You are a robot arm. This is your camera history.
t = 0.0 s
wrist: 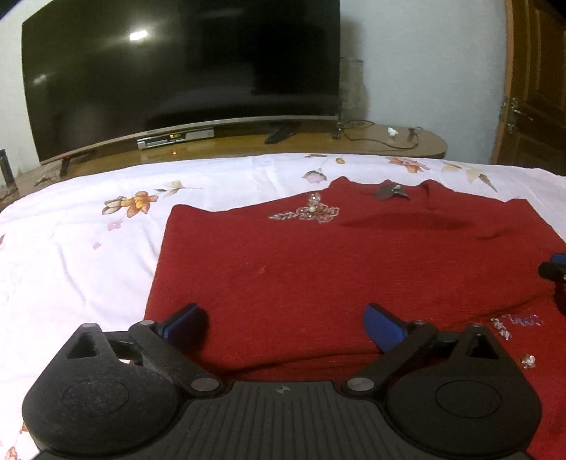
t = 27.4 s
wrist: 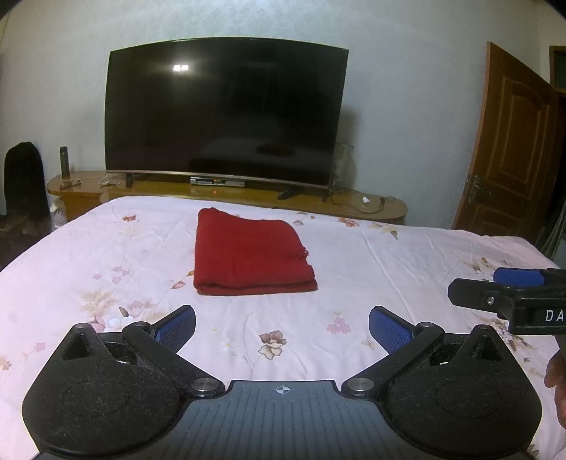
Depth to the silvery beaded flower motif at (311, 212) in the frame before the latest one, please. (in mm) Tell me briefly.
About 243 millimeters from the camera.
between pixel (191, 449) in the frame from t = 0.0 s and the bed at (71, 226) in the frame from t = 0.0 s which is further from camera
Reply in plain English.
Probably the bed at (71, 226) in the frame from t = 0.0 s.
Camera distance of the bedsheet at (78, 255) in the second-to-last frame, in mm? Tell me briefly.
Close to 195 millimeters.
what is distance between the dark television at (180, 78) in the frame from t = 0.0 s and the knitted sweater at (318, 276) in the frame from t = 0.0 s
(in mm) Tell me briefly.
About 791 millimeters.
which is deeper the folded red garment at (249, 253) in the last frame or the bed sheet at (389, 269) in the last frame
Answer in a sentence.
The more distant is the bed sheet.
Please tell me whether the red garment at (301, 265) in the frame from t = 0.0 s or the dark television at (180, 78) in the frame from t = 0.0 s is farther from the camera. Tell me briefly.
The dark television.
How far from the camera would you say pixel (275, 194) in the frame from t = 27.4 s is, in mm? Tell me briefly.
Somewhere near 1247 millimeters.
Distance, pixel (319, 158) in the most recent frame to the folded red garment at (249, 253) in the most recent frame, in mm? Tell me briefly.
Straight line: 853 millimeters.
